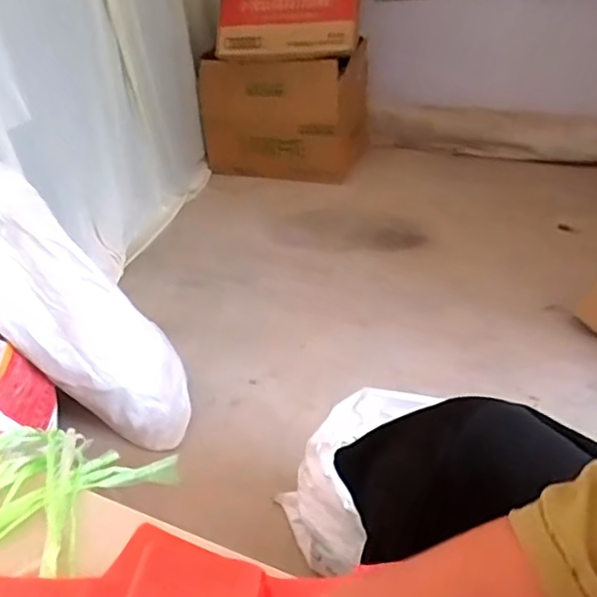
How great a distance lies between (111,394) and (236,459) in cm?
28.3

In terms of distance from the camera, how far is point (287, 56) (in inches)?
70.52

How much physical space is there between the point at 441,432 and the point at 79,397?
0.811 metres

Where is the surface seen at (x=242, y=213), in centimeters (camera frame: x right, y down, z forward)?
(-18.2, -26.8, 188.3)

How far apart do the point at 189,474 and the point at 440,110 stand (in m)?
1.571

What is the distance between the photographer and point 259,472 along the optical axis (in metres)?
1.110

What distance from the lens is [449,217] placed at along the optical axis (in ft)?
6.364

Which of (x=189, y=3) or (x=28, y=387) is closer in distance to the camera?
(x=28, y=387)

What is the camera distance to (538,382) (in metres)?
1.285

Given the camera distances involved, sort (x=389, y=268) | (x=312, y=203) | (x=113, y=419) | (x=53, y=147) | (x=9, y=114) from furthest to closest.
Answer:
(x=312, y=203) → (x=389, y=268) → (x=53, y=147) → (x=9, y=114) → (x=113, y=419)

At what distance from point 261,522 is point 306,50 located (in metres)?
1.336

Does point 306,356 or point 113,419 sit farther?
point 306,356

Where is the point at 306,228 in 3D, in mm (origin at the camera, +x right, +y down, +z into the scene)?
(23, -218, 1890)

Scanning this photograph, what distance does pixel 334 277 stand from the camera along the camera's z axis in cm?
159.1

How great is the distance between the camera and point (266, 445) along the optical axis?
3.791 feet

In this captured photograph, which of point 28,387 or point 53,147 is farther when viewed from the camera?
point 53,147

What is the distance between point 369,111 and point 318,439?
5.164 feet

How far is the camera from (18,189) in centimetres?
103.1

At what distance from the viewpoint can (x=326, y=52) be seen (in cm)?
176.5

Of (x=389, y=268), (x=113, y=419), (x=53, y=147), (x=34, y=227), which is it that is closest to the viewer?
(x=34, y=227)

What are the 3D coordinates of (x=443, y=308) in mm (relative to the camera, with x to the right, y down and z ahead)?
(354, 29, 1491)

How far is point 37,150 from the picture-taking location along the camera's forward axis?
1.433 meters

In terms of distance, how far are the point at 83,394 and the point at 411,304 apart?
815 millimetres
